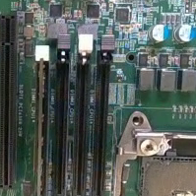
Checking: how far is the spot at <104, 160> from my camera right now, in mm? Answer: 207
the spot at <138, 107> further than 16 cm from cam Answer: yep
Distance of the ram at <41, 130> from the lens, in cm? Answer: 20.2
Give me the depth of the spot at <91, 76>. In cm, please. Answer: 20.3
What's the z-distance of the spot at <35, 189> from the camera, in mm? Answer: 206
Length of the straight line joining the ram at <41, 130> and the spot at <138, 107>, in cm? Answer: 5.1
